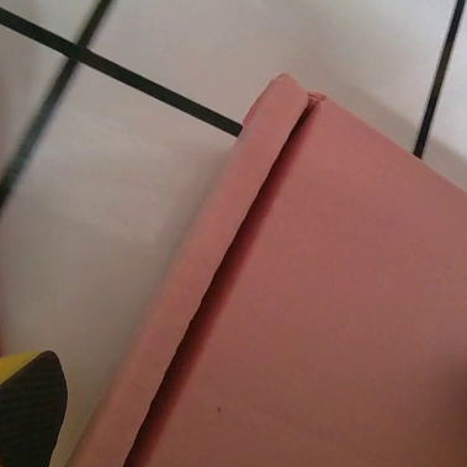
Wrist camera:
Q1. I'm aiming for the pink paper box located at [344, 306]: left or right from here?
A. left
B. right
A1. B. right

